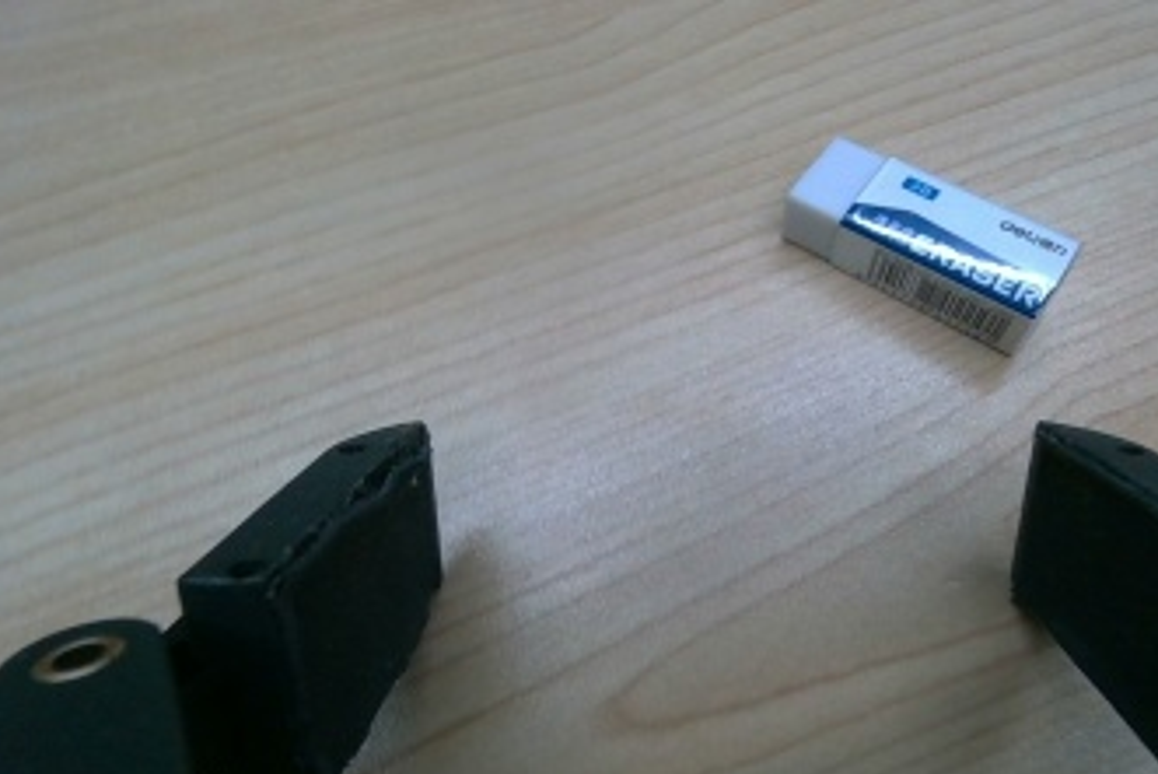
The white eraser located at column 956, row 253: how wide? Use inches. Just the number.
0.8
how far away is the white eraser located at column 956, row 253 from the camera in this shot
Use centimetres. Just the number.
11.5
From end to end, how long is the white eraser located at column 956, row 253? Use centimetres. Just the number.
4.2
